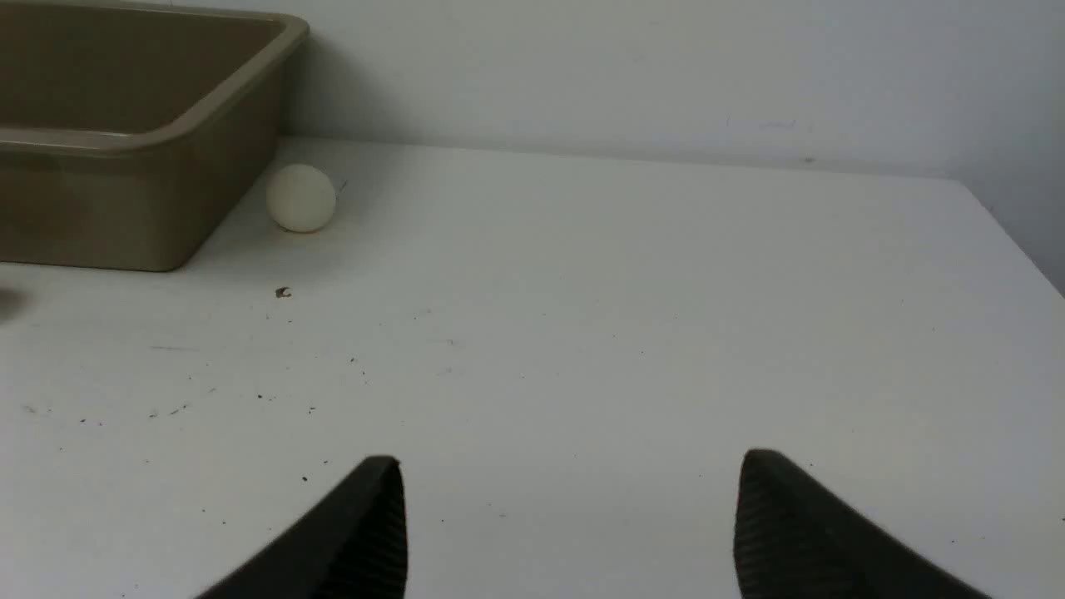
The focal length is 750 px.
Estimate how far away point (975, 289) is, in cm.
47.2
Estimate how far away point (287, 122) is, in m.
0.589
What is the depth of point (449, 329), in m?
0.402
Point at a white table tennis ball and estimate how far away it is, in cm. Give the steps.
Pixel: (301, 196)
Opposite edges: (266, 198), (335, 198)
Size in the image = 335 - 266 = 69 px
Real size: about 4.0 cm
Depth = focal length * real size / size in the image = 750 * 4.0 / 69 = 43.5 cm
